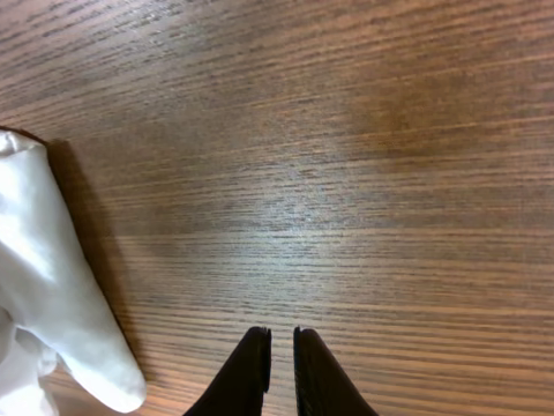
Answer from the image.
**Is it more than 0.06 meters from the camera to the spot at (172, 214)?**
yes

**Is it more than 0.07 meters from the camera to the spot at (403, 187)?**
yes

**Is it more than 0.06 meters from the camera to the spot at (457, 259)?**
yes

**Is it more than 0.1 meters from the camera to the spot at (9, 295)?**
yes

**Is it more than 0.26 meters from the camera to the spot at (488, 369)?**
no

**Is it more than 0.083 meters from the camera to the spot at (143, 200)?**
yes

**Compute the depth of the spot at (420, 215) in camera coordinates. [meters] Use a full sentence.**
Measured from the camera, the spot at (420, 215) is 0.113 meters away.

